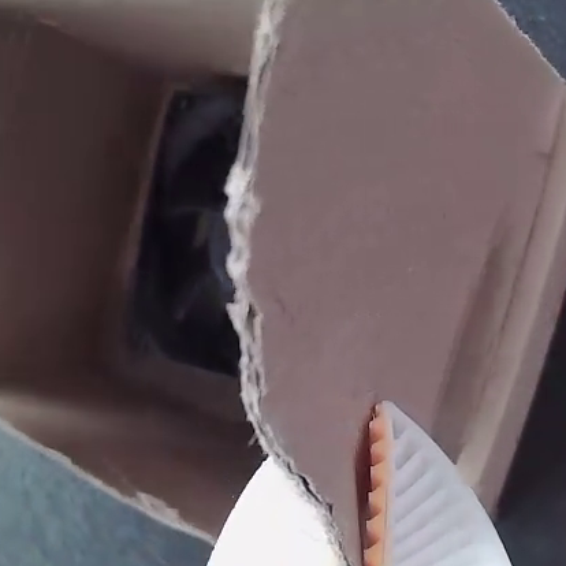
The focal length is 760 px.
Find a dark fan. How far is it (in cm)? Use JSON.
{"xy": [185, 290], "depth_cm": 26.9}
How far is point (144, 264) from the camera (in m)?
0.277
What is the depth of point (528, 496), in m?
0.237
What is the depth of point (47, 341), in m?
0.259
